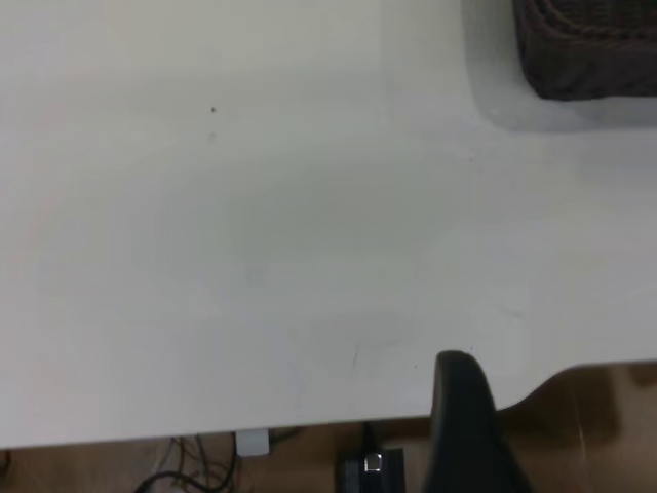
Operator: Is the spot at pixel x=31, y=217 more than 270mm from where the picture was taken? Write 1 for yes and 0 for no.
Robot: 1
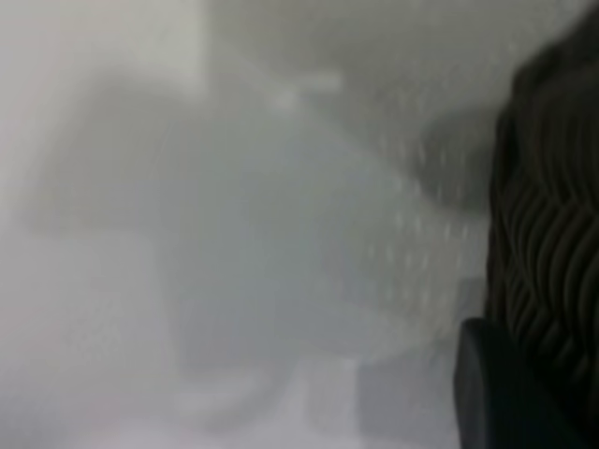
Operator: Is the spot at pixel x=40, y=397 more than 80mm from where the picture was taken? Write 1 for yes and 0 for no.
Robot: 1
